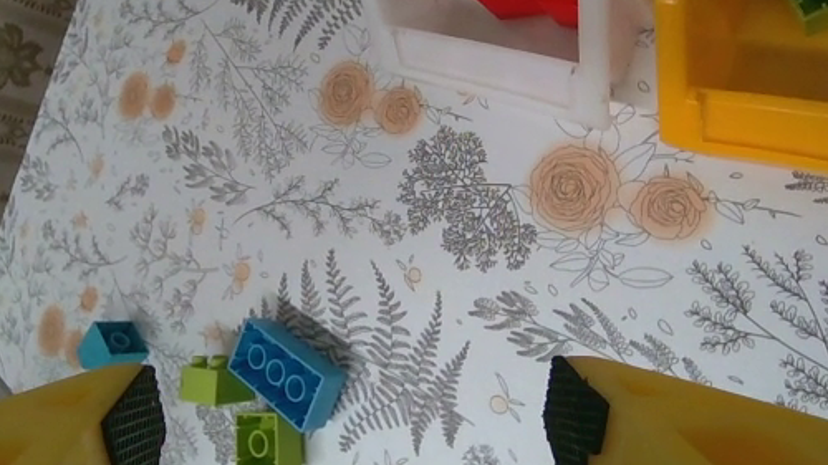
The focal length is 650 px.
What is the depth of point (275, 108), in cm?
42.0
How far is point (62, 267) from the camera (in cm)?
53.3
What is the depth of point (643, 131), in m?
0.28
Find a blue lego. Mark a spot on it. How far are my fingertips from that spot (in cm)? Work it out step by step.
Where the fingertips would meet: pixel (354, 389), depth ≈ 9.3 cm
Blue lego: pixel (298, 383), depth ≈ 34.5 cm
Forward = object depth - fingertip depth = 34.5 - 9.3 = 25.2 cm
Right of the fingertips ≈ -2.6 cm
Down from the fingertips ≈ 9.2 cm
Total distance = √(forward² + right² + down²) = √(25.2² + (-2.6)² + 9.2²) = 27.0 cm
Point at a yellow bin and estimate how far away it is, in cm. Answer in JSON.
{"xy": [750, 52], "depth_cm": 25.7}
